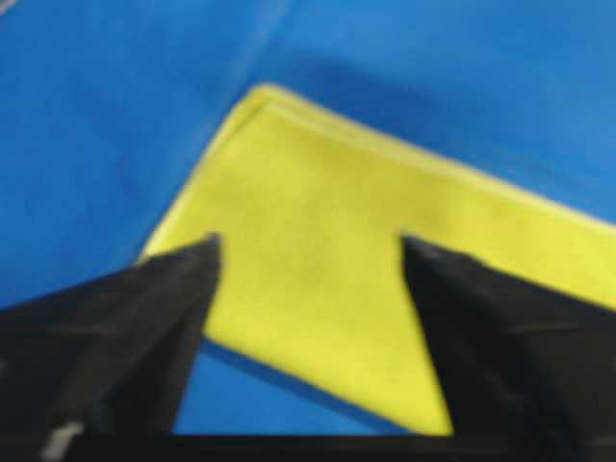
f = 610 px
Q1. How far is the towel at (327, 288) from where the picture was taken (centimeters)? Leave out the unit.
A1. 30.3

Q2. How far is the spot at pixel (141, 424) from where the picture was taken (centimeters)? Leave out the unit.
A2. 12.2

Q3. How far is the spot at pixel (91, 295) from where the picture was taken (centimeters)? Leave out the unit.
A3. 11.6

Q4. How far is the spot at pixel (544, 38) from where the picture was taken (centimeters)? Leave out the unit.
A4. 42.3

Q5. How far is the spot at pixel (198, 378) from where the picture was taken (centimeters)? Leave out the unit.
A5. 27.7

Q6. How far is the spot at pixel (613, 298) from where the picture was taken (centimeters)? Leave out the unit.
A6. 31.1

